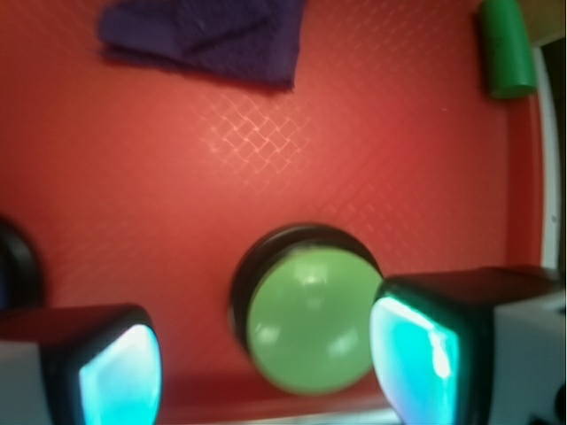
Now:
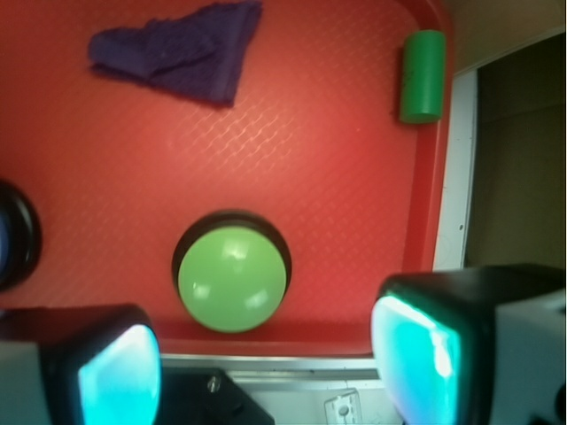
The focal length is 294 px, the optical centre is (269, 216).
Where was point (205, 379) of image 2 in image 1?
out of view
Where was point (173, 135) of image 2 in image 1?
[216, 132]
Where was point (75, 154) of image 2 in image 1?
[87, 168]
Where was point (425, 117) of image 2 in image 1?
[520, 90]
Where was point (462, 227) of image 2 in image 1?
[554, 219]
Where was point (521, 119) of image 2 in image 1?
out of view
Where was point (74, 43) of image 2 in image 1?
[77, 24]
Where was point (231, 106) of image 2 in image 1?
[289, 90]
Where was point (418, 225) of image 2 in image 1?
[522, 221]
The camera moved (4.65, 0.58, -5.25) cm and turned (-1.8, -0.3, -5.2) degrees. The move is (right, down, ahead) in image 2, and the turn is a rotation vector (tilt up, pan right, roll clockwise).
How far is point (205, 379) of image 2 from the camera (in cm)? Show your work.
Match in image 1: out of view, so can't triangulate
Depth ≈ 21.3 cm
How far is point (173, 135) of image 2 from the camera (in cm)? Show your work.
Match in image 1: (216, 132)
Lens distortion: small
Corrected for the turn = (216, 132) rotated by (1.8, 0.3, 5.2) degrees = (225, 118)
Disparity in x = 225 − 173 = 52 px
Pixels from centre = 225 − 269 = -44 px
Depth = (focal length × move right − pixels from centre × move ahead) / disparity = (294 × 4.65 − (-44) × (-5.25)) / 52 = (1367.1 − 231) / 52 = 1136.1 / 52 = 21.8 cm
